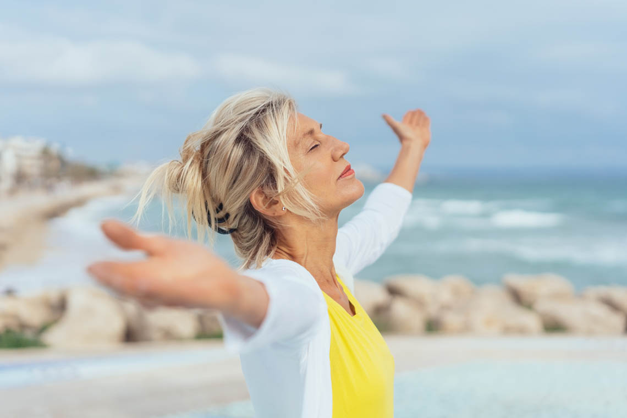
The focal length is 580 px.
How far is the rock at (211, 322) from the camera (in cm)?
607.8
